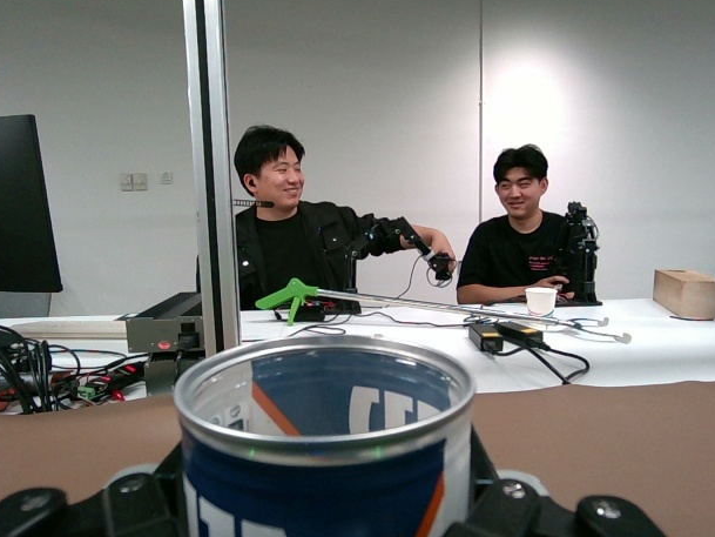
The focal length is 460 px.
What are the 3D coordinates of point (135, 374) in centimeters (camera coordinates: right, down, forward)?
(-36.9, 17.6, 75.7)

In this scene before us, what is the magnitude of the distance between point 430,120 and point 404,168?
0.406m

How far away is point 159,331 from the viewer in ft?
2.255

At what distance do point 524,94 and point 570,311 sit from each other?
9.077 ft

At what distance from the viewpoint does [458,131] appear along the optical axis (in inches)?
136.67

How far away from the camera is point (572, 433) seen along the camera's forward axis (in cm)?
52.4

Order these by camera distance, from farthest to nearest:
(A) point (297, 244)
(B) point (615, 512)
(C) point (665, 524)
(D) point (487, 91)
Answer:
1. (D) point (487, 91)
2. (A) point (297, 244)
3. (C) point (665, 524)
4. (B) point (615, 512)

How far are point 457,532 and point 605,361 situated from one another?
835mm

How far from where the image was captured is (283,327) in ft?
3.630

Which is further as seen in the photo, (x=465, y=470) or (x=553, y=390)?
(x=553, y=390)

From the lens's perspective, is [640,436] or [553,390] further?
[553,390]

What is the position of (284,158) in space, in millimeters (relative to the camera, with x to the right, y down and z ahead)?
(-221, -336, 1401)

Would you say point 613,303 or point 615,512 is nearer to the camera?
point 615,512

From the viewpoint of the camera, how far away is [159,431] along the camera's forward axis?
0.536 meters

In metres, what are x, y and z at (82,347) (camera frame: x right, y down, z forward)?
(-0.587, 0.169, 0.973)

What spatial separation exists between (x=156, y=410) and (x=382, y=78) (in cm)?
325.5

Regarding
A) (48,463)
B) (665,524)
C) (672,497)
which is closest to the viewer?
(665,524)

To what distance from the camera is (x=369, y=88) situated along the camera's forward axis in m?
3.395

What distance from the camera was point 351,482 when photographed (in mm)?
95

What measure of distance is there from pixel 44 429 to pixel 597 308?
1.247 meters

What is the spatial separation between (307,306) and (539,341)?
0.588 metres

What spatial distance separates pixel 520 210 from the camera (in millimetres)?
1457

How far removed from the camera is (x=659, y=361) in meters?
0.795
